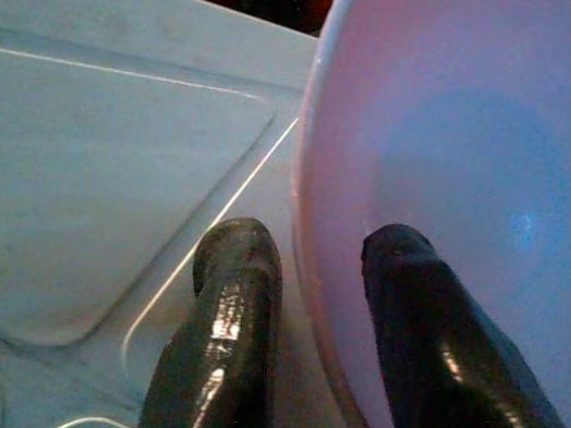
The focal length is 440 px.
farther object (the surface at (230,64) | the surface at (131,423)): surface at (230,64)
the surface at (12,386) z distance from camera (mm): 72
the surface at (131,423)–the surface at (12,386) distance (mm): 21
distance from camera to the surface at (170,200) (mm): 101
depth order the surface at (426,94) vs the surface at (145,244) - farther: surface at (426,94)
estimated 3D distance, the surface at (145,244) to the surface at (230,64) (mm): 61
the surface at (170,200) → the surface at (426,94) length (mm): 73
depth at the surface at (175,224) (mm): 100
